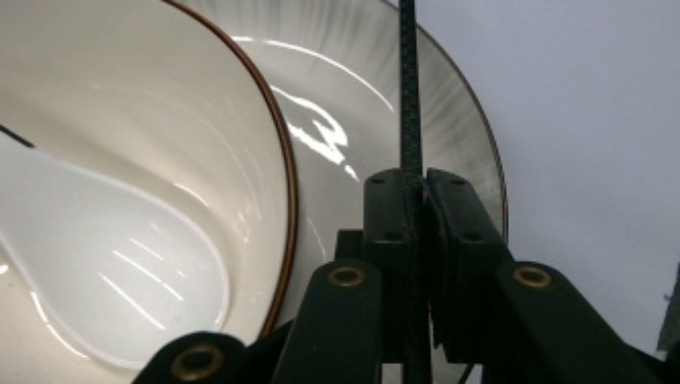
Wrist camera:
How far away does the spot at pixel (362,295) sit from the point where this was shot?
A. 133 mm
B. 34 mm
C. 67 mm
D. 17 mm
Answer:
C
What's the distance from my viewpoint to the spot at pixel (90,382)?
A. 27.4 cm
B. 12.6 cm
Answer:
B
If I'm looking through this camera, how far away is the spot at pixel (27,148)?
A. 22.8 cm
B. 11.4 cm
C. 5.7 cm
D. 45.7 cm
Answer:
B
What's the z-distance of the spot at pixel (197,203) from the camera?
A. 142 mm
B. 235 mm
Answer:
A
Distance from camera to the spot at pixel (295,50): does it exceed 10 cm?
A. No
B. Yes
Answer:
B
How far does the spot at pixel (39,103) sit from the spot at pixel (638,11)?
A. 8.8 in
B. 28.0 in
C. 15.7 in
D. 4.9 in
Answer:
A
